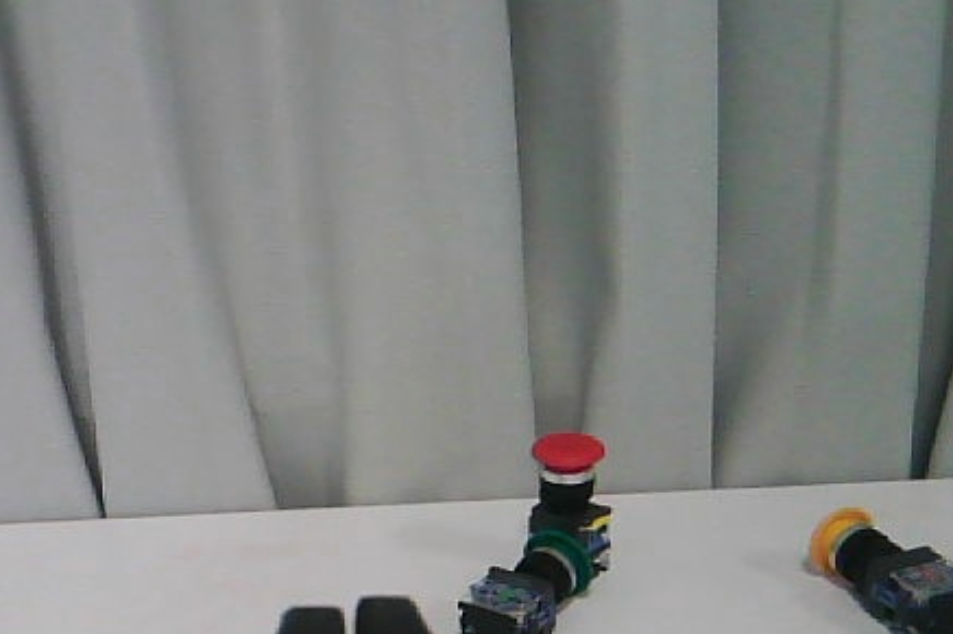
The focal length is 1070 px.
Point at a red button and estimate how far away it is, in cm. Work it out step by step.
Position in the image: (565, 452)
Edges: (533, 453), (605, 453)
Size in the image = 605 - 533 = 72 px
Real size ≈ 3.7 cm
Depth = focal length * real size / size in the image = 1070 * 3.7 / 72 = 55.0 cm
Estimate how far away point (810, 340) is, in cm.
63.6
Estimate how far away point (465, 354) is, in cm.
64.9
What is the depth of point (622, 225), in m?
0.60
